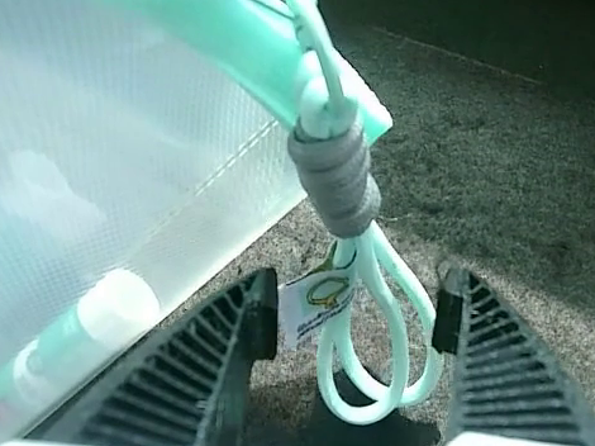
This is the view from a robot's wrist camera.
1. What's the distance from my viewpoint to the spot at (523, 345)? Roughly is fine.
approximately 11 cm
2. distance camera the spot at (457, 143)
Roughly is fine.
approximately 26 cm
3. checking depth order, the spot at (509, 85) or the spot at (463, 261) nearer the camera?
the spot at (463, 261)
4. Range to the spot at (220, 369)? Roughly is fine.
approximately 10 cm
